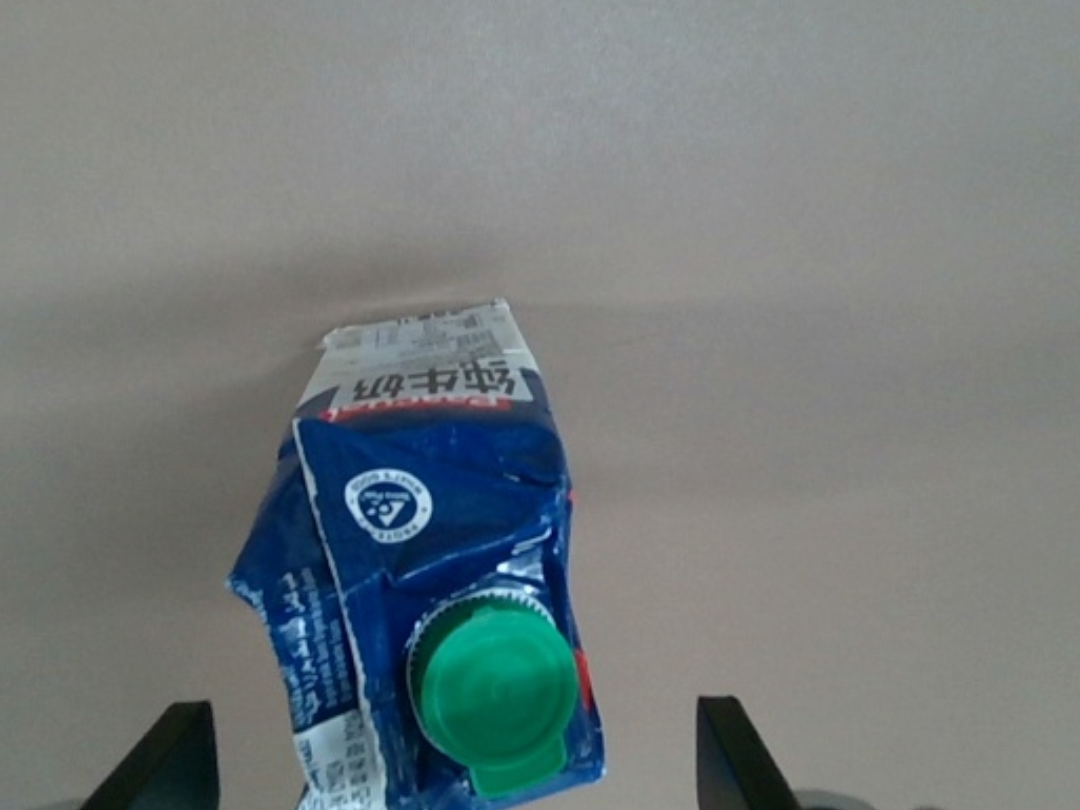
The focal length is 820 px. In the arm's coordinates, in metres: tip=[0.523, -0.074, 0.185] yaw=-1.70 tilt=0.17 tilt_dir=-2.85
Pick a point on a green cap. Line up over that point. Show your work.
Green cap: pixel (489, 693)
Going straight down, the gripper lands at: (456, 711)
Gap right in the picture ≈ 0.007 m
Gap up in the picture ≈ 0.012 m
Picture right, in the arm's axes = (cos(yaw), sin(yaw)) = (cos(-1.70), sin(-1.70)) = (-0.129, -0.992)
Picture up, in the arm's axes = (-sin(yaw), cos(yaw)) = (0.992, -0.129)
Move = gap right × picture right + gap up × picture up = 0.007 × (-0.129, -0.992) + 0.012 × (0.992, -0.129) = (0.011, -0.008) m
New position = tip + move = (0.523, -0.074) + (0.011, -0.008) = (0.534, -0.082) m
Length of the move = √(0.011² + (-0.008)²) = 0.014 m
Lined up before the move (within 0.02 m)? 0.014 < 0.02, so yes
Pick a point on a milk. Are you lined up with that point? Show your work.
Milk: pixel (432, 541)
Going straight down, the gripper lands at: (456, 711)
Gap right in the picture ≈ -0.004 m
Gap up in the picture ≈ 0.037 m
Picture right, in the arm's axes = (cos(yaw), sin(yaw)) = (cos(-1.70), sin(-1.70)) = (-0.129, -0.992)
Picture up, in the arm's axes = (-sin(yaw), cos(yaw)) = (0.992, -0.129)
Move = gap right × picture right + gap up × picture up = -0.004 × (-0.129, -0.992) + 0.037 × (0.992, -0.129) = (0.037, -0.001) m
New position = tip + move = (0.523, -0.074) + (0.037, -0.001) = (0.560, -0.075) m
Length of the move = √(0.037² + (-0.001)²) = 0.037 m
Lined up (within 0.02 m)? 0.037 ≥ 0.02, so no
